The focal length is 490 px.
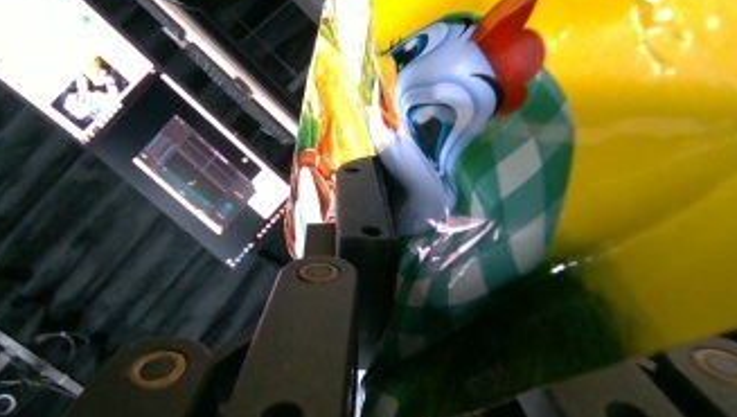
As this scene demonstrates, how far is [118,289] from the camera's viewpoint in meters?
2.03

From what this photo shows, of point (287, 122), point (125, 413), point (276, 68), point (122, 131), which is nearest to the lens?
point (125, 413)

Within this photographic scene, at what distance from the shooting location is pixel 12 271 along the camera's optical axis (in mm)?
1947

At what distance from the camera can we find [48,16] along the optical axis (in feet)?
4.96

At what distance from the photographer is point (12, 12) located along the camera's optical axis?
149.6 centimetres

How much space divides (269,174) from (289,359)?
65.80 inches

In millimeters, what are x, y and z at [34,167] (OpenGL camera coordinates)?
(-1339, 163, -1914)

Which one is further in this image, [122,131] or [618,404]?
[122,131]

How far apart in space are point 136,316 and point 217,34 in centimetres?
145.0

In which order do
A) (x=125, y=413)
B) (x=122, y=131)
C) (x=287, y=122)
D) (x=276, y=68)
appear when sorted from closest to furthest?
(x=125, y=413) < (x=287, y=122) < (x=122, y=131) < (x=276, y=68)

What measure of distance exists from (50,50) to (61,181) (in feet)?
2.01

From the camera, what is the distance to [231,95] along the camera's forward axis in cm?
164.3

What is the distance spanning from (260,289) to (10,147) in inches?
45.28

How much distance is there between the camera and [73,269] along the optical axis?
1.99 meters

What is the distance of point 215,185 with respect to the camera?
167.5 centimetres

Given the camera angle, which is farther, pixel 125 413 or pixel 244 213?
pixel 244 213

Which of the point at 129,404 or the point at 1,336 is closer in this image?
the point at 129,404

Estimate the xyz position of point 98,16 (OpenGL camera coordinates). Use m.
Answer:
(-0.875, 0.620, -1.541)

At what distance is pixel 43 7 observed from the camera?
1508mm

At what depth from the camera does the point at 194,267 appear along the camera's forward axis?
2.08 metres

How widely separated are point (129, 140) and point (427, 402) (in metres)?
1.77

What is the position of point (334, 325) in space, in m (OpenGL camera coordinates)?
(-0.005, -0.016, -0.067)

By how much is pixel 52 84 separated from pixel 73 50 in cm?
12.8
